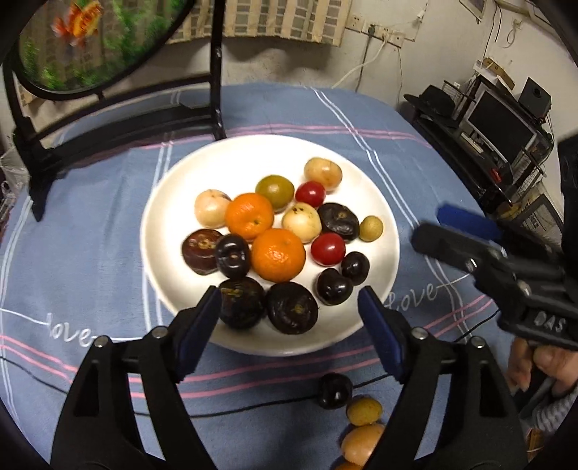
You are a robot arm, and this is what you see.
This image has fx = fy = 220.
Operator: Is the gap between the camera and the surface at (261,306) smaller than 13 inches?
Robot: yes
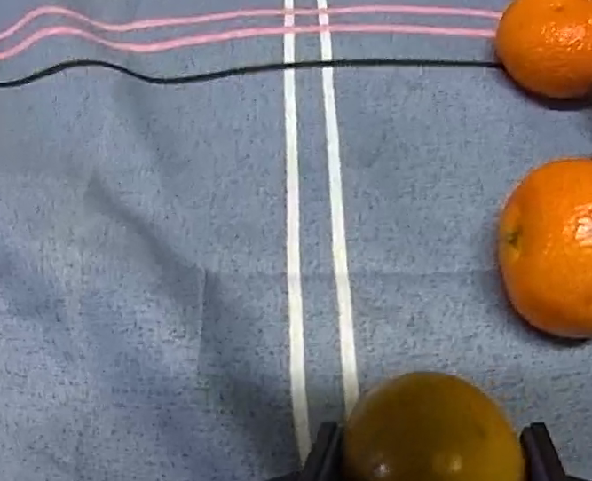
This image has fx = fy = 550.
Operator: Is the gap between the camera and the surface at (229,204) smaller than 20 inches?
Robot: yes
